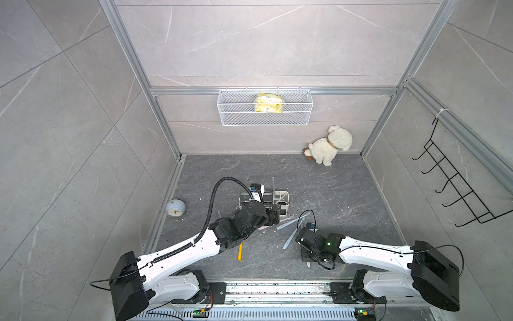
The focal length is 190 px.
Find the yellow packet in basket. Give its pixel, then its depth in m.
(266, 102), 0.891 m
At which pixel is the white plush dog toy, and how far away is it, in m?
(324, 150), 1.113 m
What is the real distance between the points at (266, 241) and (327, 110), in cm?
73.9
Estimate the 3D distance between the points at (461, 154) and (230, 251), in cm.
94.3
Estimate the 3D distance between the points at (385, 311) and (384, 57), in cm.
100.9
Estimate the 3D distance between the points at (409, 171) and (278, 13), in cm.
88.6
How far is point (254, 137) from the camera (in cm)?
117.8
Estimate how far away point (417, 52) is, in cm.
81.3
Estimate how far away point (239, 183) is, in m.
0.631
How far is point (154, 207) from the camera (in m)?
1.038
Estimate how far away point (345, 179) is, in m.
1.112
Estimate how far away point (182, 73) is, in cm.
88.7
